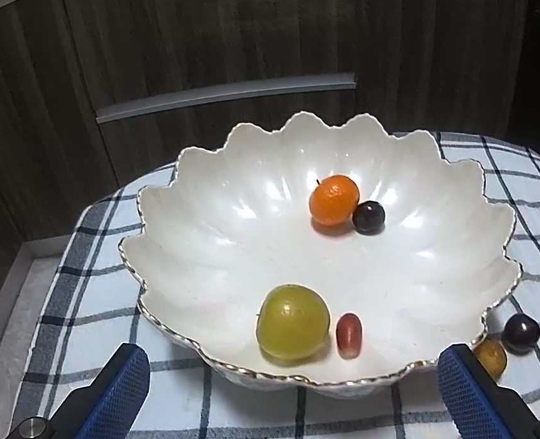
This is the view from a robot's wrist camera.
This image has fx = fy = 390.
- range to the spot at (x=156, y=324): 20.2 cm
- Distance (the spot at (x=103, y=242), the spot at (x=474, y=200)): 34.1 cm
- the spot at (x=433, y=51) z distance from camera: 76.0 cm
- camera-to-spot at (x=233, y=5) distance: 68.9 cm
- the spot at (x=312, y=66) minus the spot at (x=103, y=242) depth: 42.4 cm
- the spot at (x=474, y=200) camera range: 28.7 cm
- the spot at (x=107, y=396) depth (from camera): 8.1 cm
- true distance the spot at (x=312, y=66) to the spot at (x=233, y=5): 21.4 cm
